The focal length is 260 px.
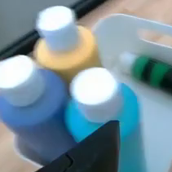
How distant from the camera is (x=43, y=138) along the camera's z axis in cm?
19.7

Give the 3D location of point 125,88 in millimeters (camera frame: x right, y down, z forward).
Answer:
(26, 2, 176)

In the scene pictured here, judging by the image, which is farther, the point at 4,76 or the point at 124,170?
the point at 124,170

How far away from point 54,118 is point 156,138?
0.510 feet

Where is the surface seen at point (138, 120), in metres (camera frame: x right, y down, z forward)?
(0.033, 0.022, 0.166)

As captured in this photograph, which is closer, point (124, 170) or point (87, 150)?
point (87, 150)

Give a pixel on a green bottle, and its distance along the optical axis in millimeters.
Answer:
[163, 76], 307 millimeters

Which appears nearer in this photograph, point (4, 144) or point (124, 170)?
point (124, 170)

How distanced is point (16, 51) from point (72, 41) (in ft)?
0.758

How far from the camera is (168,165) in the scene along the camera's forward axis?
277 mm

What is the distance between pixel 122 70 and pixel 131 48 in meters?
0.032

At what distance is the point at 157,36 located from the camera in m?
0.395

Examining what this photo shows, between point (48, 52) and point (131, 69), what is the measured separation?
14.9 cm

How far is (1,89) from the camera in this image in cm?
17.2

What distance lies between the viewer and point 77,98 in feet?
0.496

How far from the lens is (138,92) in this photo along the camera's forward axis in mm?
339

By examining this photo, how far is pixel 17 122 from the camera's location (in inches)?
7.37

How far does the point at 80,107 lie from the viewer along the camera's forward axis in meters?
0.155
